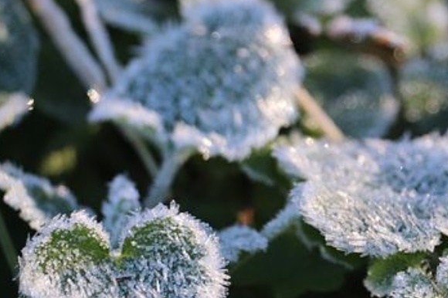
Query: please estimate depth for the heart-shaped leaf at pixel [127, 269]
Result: about 14.5cm
